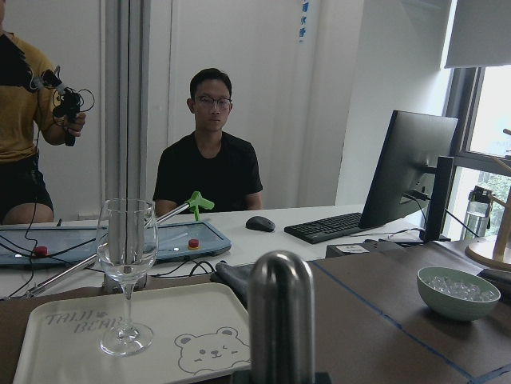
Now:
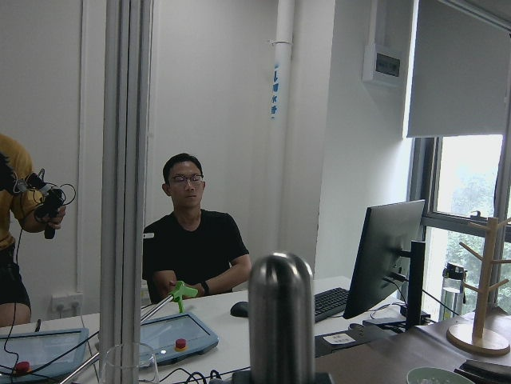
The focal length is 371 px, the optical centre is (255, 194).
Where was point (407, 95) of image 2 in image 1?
[450, 20]
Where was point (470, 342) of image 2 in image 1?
[490, 257]
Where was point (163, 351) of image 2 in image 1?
[176, 249]
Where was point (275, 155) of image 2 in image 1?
[301, 83]
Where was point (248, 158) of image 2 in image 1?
[273, 87]
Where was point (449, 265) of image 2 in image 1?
[476, 187]
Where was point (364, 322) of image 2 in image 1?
[380, 239]
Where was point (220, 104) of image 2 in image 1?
[246, 26]
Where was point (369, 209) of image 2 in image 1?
[395, 112]
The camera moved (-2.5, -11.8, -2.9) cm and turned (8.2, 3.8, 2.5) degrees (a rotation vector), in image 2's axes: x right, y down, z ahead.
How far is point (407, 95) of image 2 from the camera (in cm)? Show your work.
Same point in image 1: (450, 20)
Lens distortion: small
With the camera's turn undone = (450, 20) rotated by (-8.2, -3.8, -2.5) degrees = (404, 78)
Parallax in y = 78 - 95 = -17 px
Pixels from centre = 78 - 194 = -116 px
Depth = (focal length * move down - pixels from centre * move ahead) / parallax = (371 * (-11.8) - (-116) * (-2.9)) / (-17) = (-4377.8 - 336.4) / (-17) = -4714.2 / (-17) = 277.3 cm
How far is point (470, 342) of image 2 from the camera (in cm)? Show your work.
Same point in image 1: (490, 257)
Lens distortion: small
With the camera's turn undone = (490, 257) rotated by (-8.2, -3.8, -2.5) degrees = (467, 300)
Parallax in y = 300 - 342 = -42 px
Pixels from centre = 300 - 194 = 106 px
Depth = (focal length * move down - pixels from centre * move ahead) / parallax = (371 * (-11.8) - 106 * (-2.9)) / (-42) = (-4377.8 - (-307.4)) / (-42) = -4070.4 / (-42) = 96.9 cm
